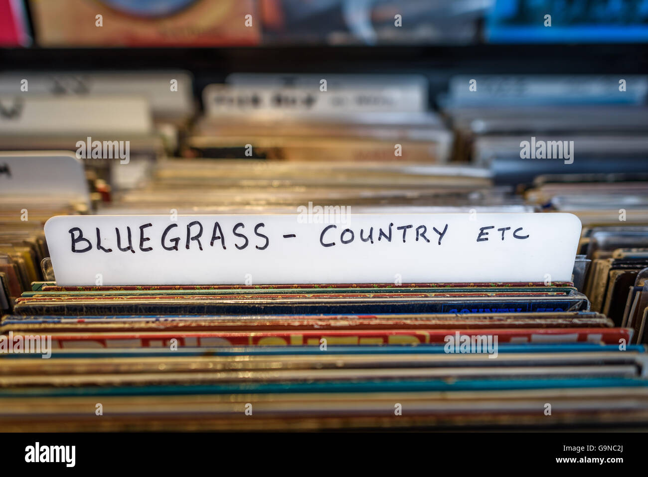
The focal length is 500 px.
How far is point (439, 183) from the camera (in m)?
0.38
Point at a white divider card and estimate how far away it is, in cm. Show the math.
Pixel: (313, 249)
Opposite edges: (52, 249), (577, 241)
Size in pixels = √((577 − 52)² + (249 − 241)²) = 525 px
Physical size ≈ 31.0 cm
Distance = focal length × physical size / size in pixels = 500 × 31.0 / 525 = 29.5 cm
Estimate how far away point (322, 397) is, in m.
0.24
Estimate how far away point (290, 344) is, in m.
0.27
